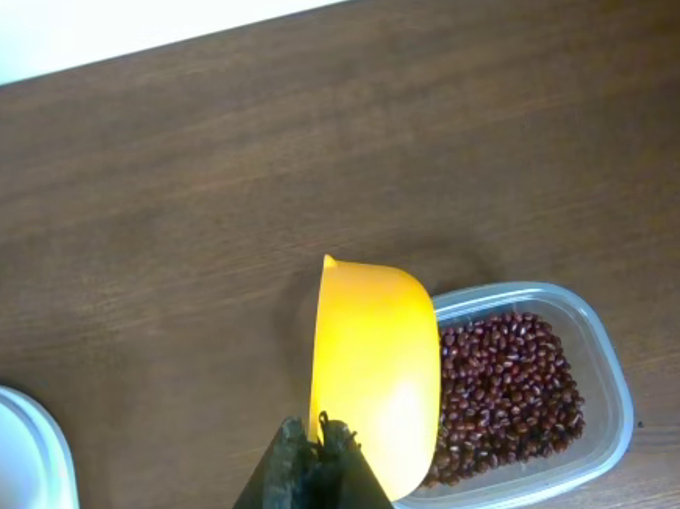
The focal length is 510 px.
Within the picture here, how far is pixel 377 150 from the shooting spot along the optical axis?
416mm

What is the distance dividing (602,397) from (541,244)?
128 mm

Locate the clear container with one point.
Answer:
(619, 391)

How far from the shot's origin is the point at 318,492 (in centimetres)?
7.3

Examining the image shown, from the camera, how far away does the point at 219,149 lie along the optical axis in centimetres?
41.9

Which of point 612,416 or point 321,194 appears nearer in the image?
point 612,416

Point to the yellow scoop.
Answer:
(374, 370)

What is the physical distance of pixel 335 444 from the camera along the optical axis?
0.080m

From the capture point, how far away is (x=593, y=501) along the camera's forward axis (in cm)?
34.5

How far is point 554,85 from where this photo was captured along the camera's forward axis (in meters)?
0.429

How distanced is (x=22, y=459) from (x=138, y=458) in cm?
7.3

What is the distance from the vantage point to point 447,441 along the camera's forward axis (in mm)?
315

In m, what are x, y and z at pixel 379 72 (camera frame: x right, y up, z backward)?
(0.033, 0.155, -0.435)

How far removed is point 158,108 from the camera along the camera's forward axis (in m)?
0.430

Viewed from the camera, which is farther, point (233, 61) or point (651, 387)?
point (233, 61)

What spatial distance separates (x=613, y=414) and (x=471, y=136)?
0.755 ft

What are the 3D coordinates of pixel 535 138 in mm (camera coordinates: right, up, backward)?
(157, 94, -416)

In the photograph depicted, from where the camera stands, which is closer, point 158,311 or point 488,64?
point 158,311

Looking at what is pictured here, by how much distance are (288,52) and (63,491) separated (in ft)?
1.251
